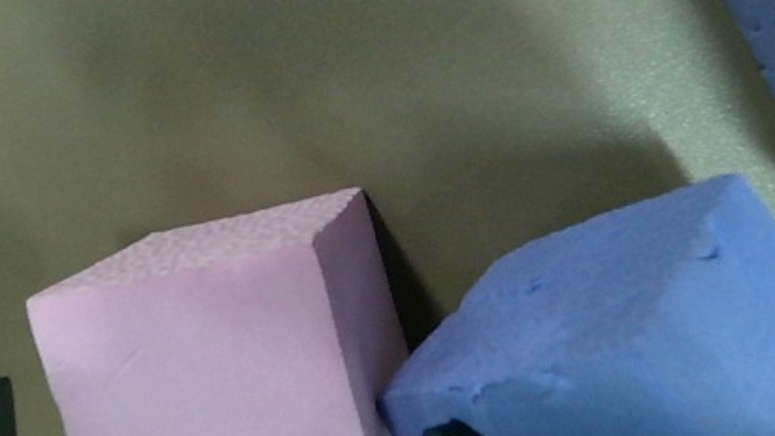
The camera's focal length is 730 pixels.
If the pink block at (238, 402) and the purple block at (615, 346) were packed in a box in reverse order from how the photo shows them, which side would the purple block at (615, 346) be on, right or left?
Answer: left
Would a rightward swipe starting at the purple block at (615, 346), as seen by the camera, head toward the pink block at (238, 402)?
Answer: no
